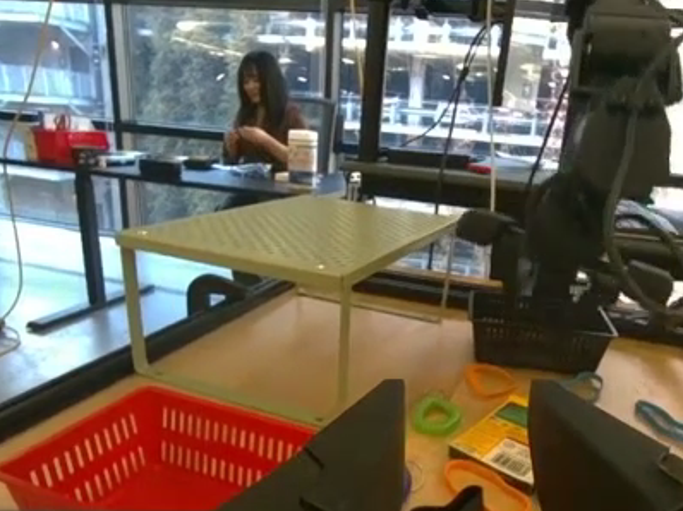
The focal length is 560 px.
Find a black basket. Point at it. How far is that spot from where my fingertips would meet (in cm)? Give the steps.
Where the fingertips would meet: pixel (465, 406), depth ≈ 11.0 cm
Black basket: pixel (539, 335), depth ≈ 57.8 cm
Forward = object depth − fingertip depth = 57.8 − 11.0 = 46.8 cm
Right of the fingertips ≈ 12.1 cm
Down from the fingertips ≈ 0.8 cm
Straight-line distance = √(forward² + right² + down²) = √(46.8² + 12.1² + 0.8²) = 48.3 cm
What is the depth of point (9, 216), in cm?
371.6
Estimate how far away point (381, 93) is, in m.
1.180
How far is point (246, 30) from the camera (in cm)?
317.2
